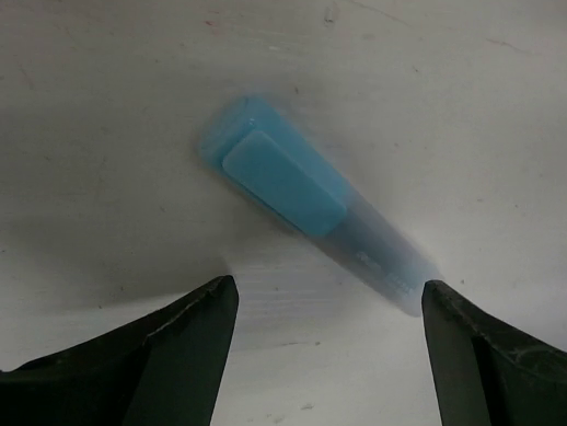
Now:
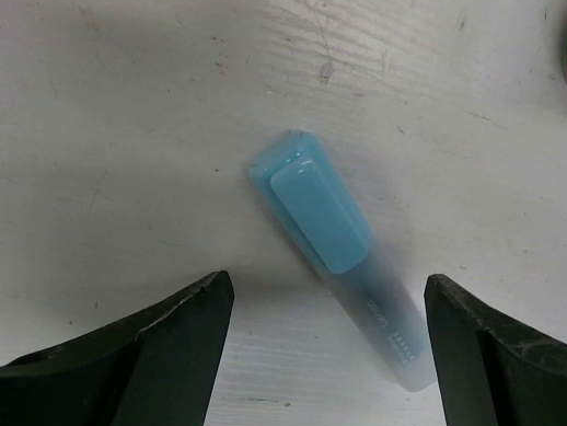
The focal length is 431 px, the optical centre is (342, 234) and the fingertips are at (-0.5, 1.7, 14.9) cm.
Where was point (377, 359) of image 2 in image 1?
[383, 296]
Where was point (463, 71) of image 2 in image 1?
out of view
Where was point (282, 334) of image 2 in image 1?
[305, 286]
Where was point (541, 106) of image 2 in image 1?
[566, 22]
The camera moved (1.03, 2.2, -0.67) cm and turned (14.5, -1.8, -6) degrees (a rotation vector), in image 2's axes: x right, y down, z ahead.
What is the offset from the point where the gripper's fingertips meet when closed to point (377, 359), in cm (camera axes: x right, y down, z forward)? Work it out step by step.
Same point in image 1: (383, 296)
Lens distortion: small
Without the rotation = (383, 296) rotated by (-14.5, 1.8, 6) degrees = (387, 420)
Parallax in y = 420 − 359 = 61 px
Pixels from centre = 420 − 234 = 186 px
Depth = (focal length × move down − pixels from centre × move ahead) / parallax = (431 × 2.2 − 186 × (-0.67)) / 61 = (948.2 − (-124.62)) / 61 = 1072.82 / 61 = 17.6 cm
Right of the camera = (x − centre x) × depth / focal length = (377 − 342) × 17.6 / 431 = 1.4 cm
Down from the camera = (y − centre y) × depth / focal length = (359 − 234) × 17.6 / 431 = 5.1 cm
Offset = (right, down, depth) − fingertips = (1.4, 5.1, 17.6) − (-0.5, 1.7, 14.9) = (1.9, 3.4, 2.7) cm
Between the fingers? no
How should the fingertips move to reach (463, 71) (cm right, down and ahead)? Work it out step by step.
Same point in image 1: out of view, so can't triangulate
Depth ≈ 14.3 cm
Right of the camera = (x − centre x) × depth / focal length = (463 − 342) × 14.3 / 431 = 4.0 cm
Down from the camera = (y − centre y) × depth / focal length = (71 − 234) × 14.3 / 431 = -5.4 cm
Offset = (right, down, depth) − fingertips = (4.0, -5.4, 14.3) − (-0.5, 1.7, 14.9) = (4.5, -7.1, -0.6) cm
Between the fingers? no
